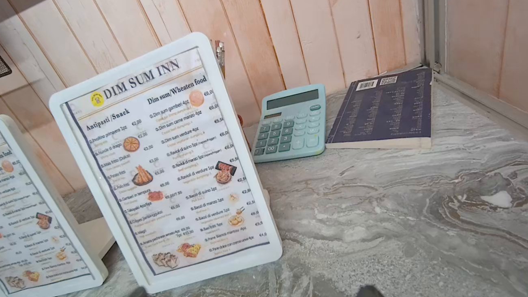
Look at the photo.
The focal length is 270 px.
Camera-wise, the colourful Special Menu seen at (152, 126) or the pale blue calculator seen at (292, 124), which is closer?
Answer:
The colourful Special Menu
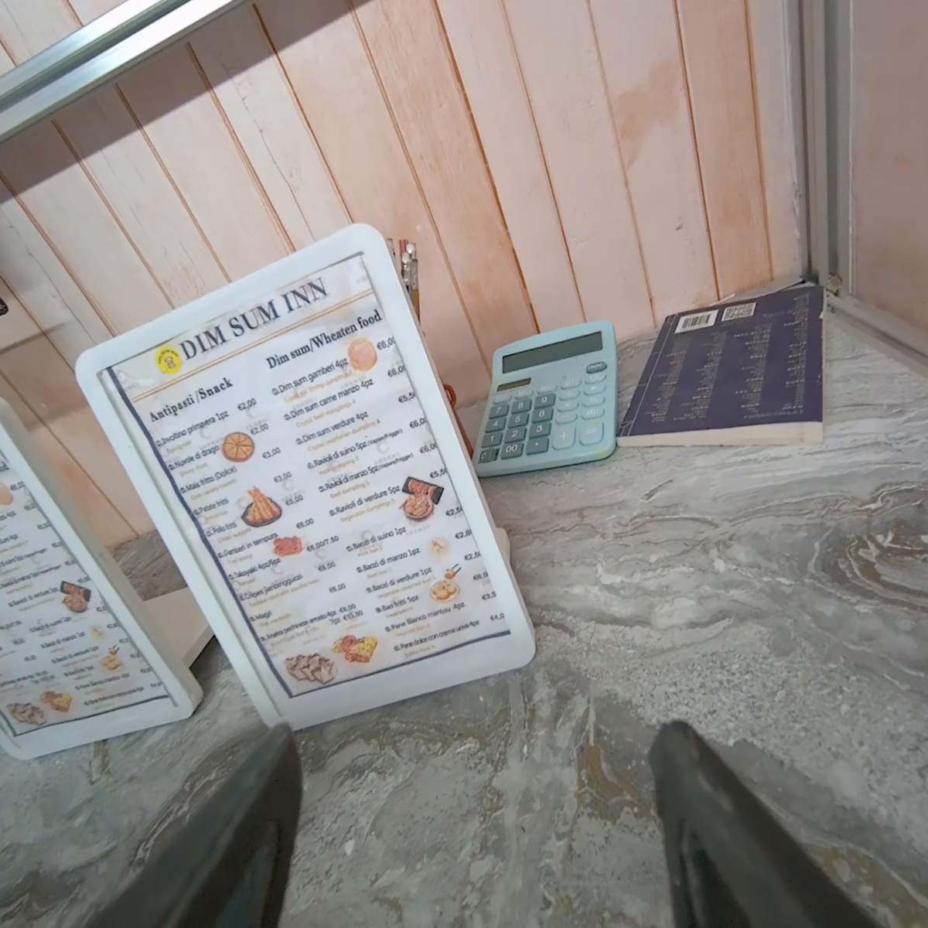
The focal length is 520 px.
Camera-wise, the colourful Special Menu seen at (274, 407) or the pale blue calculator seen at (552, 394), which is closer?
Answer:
The colourful Special Menu
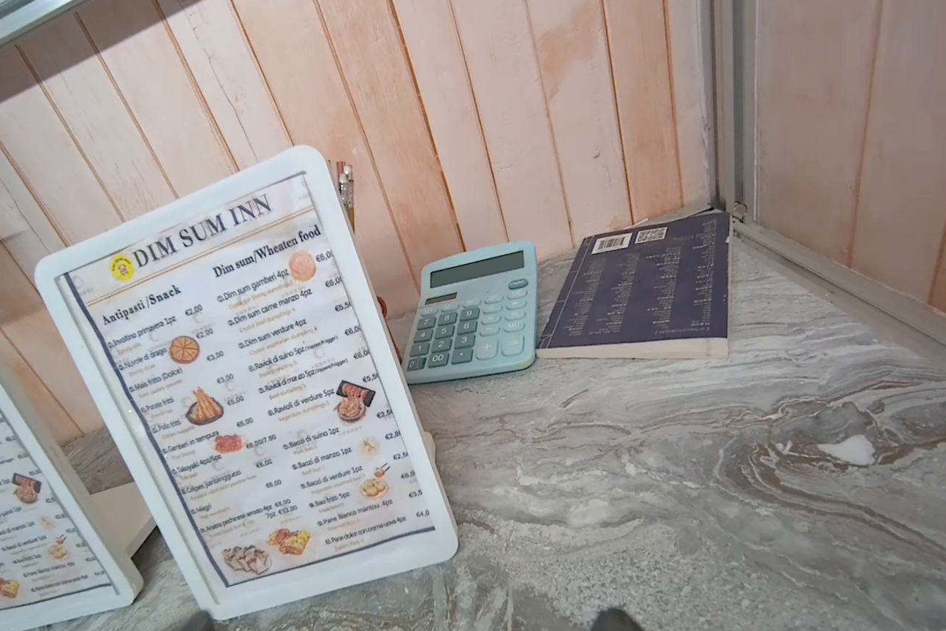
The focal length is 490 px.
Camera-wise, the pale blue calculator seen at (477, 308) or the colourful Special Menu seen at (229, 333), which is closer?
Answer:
The colourful Special Menu
